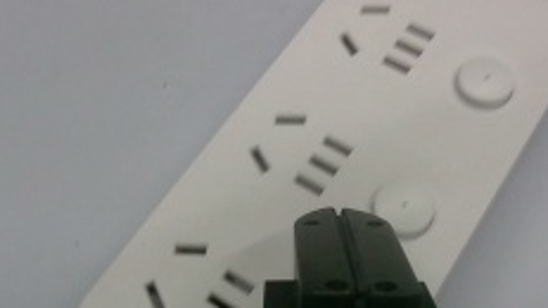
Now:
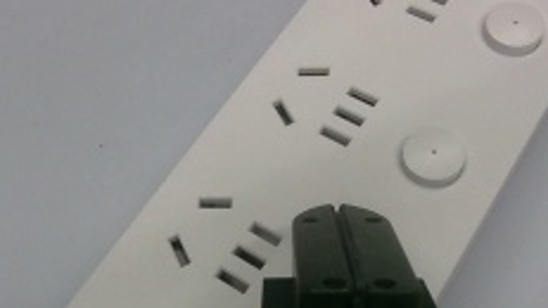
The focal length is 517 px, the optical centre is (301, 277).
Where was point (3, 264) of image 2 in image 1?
[75, 188]
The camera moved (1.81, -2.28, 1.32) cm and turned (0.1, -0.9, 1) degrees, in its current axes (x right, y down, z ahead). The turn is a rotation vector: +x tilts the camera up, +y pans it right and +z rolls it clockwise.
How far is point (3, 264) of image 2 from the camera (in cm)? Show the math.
Match in image 1: (75, 188)
Lens distortion: small
With the camera's turn undone = (75, 188) rotated by (-0.1, 0.9, -1) degrees = (83, 193)
Parallax in x = 83 - 3 = 80 px
Pixels from centre = 83 - 301 = -218 px
Depth = (focal length * move right - pixels from centre * move ahead) / parallax = (517 * 1.81 - (-218) * 1.32) / 80 = (935.77 - (-287.76)) / 80 = 1223.53 / 80 = 15.3 cm
